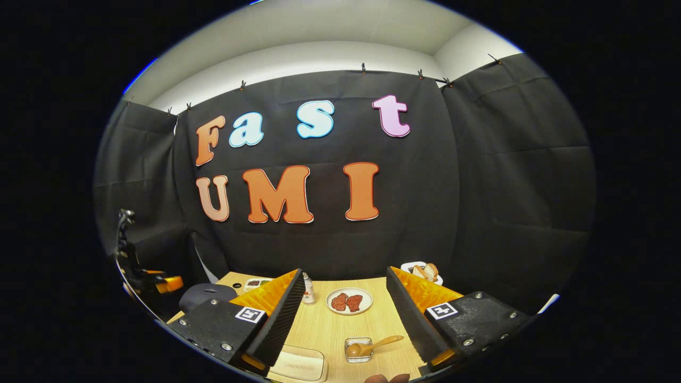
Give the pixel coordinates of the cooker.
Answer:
[207,295]

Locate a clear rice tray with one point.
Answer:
(298, 364)

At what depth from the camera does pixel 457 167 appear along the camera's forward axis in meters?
0.784

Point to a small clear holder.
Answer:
(358, 349)

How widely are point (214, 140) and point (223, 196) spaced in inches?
14.83

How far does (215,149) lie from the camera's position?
2.386 feet

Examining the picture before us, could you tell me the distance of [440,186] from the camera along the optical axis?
0.793m

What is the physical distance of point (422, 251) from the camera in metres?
0.831

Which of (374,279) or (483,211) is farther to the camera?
(374,279)

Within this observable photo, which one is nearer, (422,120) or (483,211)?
(483,211)

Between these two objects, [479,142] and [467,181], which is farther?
[467,181]

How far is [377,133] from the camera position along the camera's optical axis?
75.5 cm

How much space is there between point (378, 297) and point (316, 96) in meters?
1.124

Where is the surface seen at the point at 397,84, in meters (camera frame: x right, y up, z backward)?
(0.300, 0.692, -0.725)

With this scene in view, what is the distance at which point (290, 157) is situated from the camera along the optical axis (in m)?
0.751

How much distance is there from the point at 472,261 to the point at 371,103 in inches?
41.74

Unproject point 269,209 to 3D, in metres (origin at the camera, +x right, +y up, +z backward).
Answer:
(-0.357, -0.085, -0.771)

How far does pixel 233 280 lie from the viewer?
71.1 cm

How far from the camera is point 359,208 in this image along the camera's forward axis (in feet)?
2.585

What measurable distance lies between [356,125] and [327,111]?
163 millimetres
